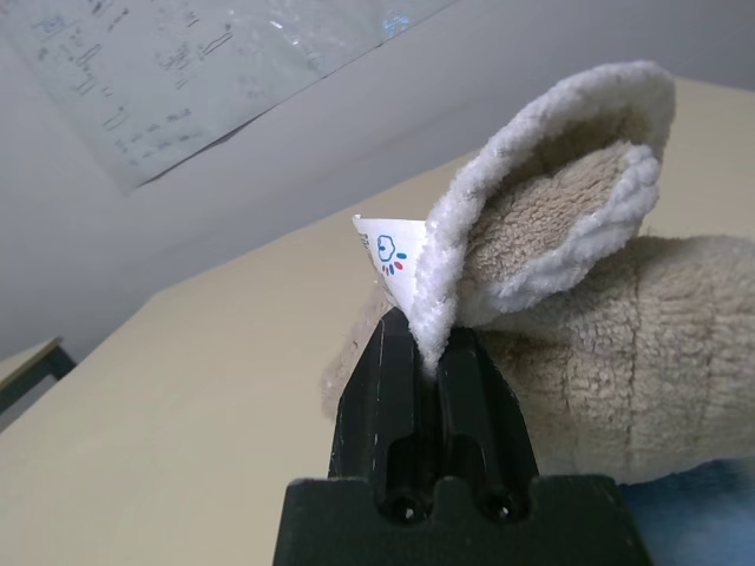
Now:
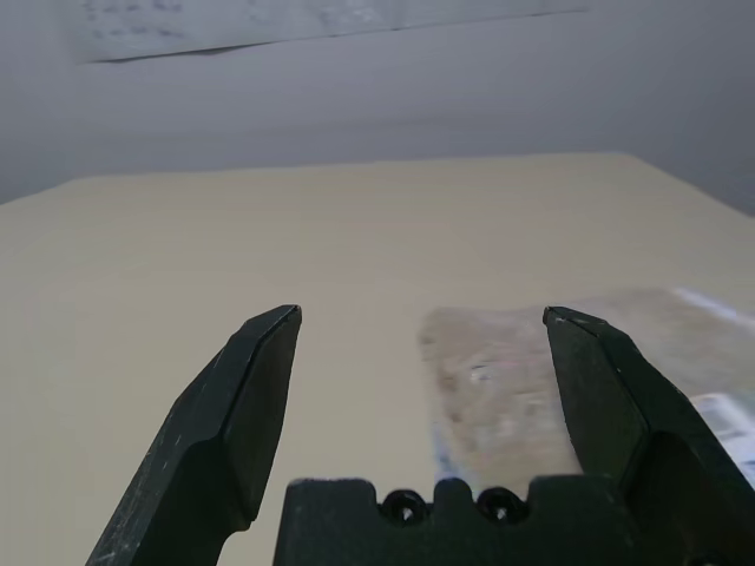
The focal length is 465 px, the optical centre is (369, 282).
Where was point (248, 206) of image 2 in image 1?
[295, 272]
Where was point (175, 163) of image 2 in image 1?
[231, 245]
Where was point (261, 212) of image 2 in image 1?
[307, 274]
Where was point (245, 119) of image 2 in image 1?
[276, 184]
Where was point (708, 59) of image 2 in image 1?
out of view
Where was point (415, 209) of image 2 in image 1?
hidden
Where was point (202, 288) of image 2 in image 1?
[262, 378]
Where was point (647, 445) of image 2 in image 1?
on the gripper
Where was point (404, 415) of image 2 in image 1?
hidden
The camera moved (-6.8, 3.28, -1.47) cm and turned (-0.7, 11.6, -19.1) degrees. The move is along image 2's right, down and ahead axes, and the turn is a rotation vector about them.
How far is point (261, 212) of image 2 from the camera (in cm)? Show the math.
In image 1: (307, 274)
Lens distortion: small
With the camera's turn undone = (307, 274) rotated by (0.7, -11.6, 19.1) degrees = (216, 231)
Parallax in x = 216 - 261 = -45 px
Pixels from centre = 216 - 369 = -153 px
Depth = (focal length * move right - pixels from centre * move ahead) / parallax = (465 * (-6.8) - (-153) * (-1.47)) / (-45) = (-3162 - 224.91) / (-45) = -3386.91 / (-45) = 75.3 cm
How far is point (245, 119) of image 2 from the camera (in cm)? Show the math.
In image 1: (276, 184)
Lens distortion: small
With the camera's turn undone = (276, 184) rotated by (0.7, -11.6, 19.1) degrees = (216, 130)
Parallax in x = 216 - 245 = -29 px
Pixels from centre = 216 - 369 = -153 px
Depth = (focal length * move right - pixels from centre * move ahead) / parallax = (465 * (-6.8) - (-153) * (-1.47)) / (-29) = (-3162 - 224.91) / (-29) = -3386.91 / (-29) = 116.8 cm
